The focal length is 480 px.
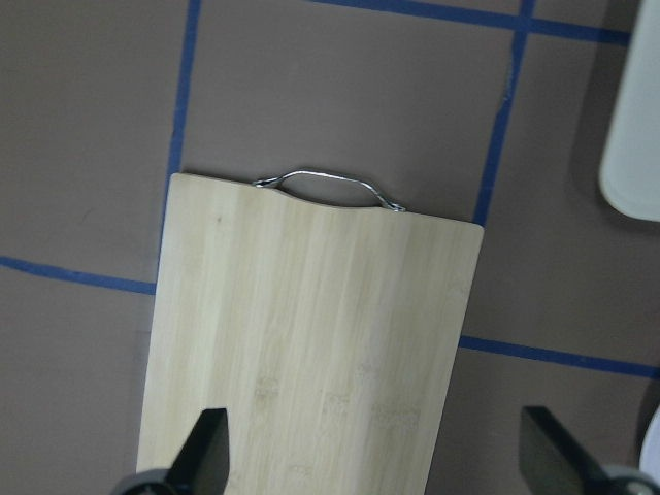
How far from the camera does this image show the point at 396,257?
1.213 ft

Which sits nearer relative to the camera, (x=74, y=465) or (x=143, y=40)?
(x=143, y=40)

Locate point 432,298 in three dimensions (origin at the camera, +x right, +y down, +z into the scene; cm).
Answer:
(7.8, 3.8, 37.2)

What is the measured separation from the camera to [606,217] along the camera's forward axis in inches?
14.00

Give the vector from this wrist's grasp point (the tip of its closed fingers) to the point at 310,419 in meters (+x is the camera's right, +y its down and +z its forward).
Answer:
(-0.030, 0.083, 0.234)

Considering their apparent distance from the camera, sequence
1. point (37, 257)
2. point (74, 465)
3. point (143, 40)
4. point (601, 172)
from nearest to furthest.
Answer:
point (601, 172) → point (143, 40) → point (37, 257) → point (74, 465)

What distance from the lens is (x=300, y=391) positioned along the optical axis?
0.39m

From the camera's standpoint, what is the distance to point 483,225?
1.198ft

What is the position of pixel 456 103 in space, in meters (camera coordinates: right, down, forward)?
(0.091, -0.108, 0.354)

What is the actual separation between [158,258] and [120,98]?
0.13m

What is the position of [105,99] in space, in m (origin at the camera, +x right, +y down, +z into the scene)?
(-0.180, -0.119, 0.378)

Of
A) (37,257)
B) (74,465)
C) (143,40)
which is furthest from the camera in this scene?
(74,465)

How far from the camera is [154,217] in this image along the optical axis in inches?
15.30

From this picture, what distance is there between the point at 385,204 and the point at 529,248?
115 mm

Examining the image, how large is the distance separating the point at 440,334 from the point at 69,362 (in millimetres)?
318

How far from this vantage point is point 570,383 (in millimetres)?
377

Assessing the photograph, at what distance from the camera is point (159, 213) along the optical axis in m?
0.39

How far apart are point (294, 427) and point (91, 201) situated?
0.25 metres

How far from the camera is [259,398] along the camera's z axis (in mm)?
395

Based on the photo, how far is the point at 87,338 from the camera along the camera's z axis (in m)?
0.41

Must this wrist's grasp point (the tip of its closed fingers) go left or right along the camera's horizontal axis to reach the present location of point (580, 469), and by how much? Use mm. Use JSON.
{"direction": "right", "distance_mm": 45}

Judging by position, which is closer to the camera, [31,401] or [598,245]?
[598,245]

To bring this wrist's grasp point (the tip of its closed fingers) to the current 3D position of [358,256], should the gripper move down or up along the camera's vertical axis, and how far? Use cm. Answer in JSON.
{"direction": "up", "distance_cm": 5.2}

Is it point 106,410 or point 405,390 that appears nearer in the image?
point 405,390

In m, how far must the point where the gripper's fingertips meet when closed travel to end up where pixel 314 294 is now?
0.22

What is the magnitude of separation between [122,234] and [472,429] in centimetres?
32.9

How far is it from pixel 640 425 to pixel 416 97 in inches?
12.30
